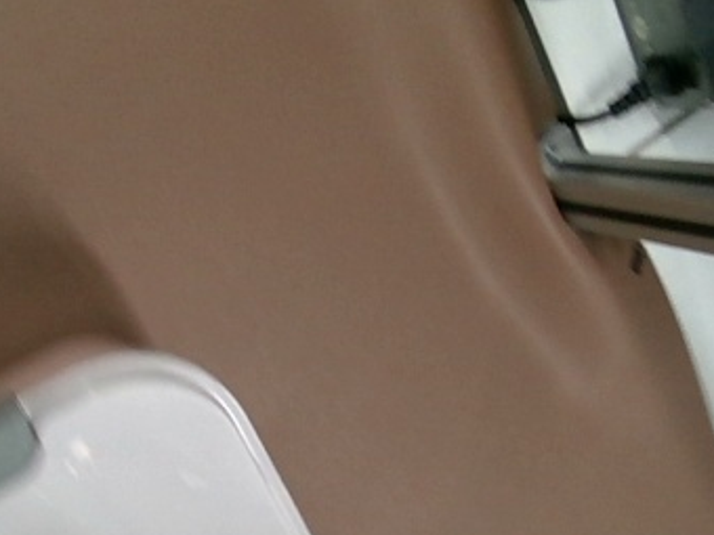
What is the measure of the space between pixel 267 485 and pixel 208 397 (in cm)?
5.7

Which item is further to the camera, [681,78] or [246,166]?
[681,78]

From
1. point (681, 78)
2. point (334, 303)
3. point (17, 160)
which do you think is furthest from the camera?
point (681, 78)

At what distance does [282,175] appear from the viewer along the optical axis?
0.525 m

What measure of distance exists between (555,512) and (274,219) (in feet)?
1.139

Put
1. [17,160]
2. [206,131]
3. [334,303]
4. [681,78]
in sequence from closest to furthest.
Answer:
1. [17,160]
2. [206,131]
3. [334,303]
4. [681,78]

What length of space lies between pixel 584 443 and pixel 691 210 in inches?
10.16

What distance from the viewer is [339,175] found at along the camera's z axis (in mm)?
541

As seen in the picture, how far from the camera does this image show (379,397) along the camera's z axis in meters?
0.582

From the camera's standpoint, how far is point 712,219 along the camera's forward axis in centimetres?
46.1

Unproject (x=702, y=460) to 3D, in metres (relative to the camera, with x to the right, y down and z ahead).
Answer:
(0.297, 0.168, 0.727)

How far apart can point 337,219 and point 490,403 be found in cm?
19.3

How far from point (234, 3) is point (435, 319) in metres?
0.253

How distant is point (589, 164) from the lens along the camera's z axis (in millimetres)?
586

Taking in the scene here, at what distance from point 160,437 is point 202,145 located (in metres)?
0.207

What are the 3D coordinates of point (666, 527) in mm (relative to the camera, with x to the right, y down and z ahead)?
(269, 229, 726)

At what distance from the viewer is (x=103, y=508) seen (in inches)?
13.95

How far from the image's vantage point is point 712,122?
666 millimetres

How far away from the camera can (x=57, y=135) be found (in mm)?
463

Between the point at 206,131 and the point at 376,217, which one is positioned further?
the point at 376,217

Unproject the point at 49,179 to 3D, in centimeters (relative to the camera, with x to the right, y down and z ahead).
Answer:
(-18.0, -5.2, 46.5)

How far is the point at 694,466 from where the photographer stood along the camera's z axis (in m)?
0.724
